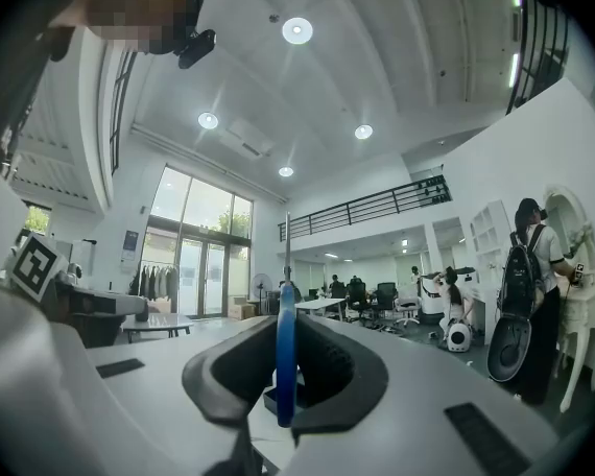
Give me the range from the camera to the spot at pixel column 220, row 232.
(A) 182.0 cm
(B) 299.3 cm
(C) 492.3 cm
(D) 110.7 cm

C

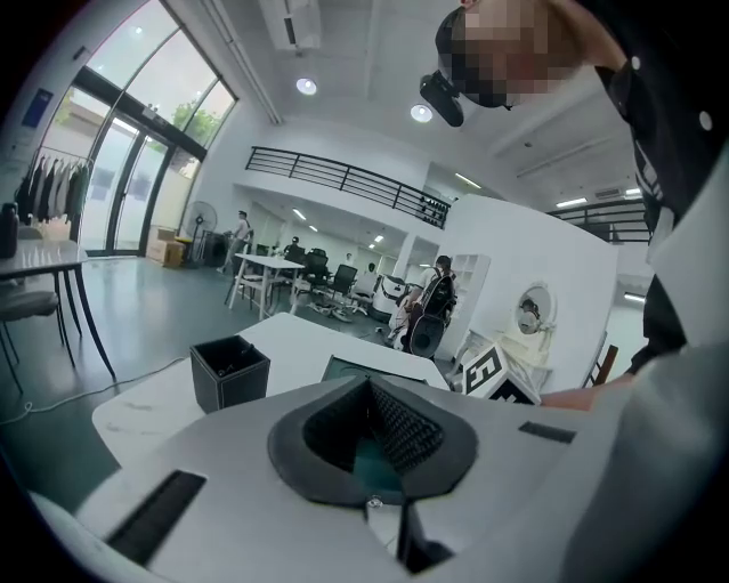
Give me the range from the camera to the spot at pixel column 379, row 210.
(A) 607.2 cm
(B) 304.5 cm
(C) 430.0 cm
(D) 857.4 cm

C

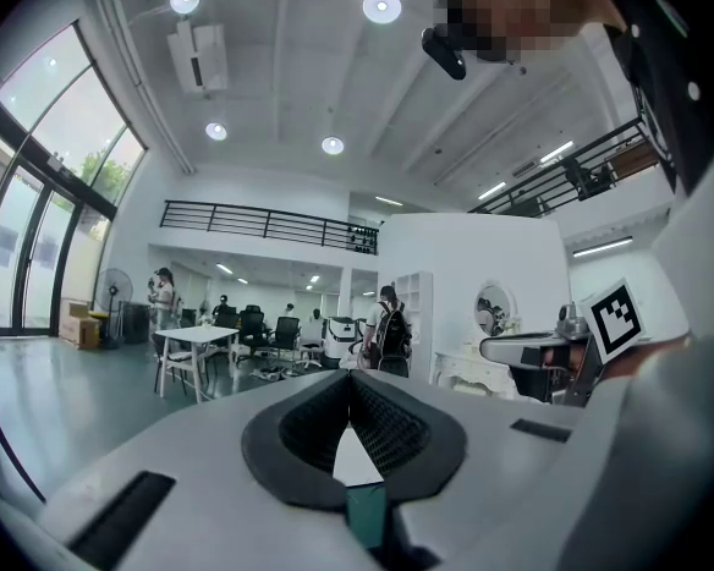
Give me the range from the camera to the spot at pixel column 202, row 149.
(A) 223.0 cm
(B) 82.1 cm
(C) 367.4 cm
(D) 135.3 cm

C

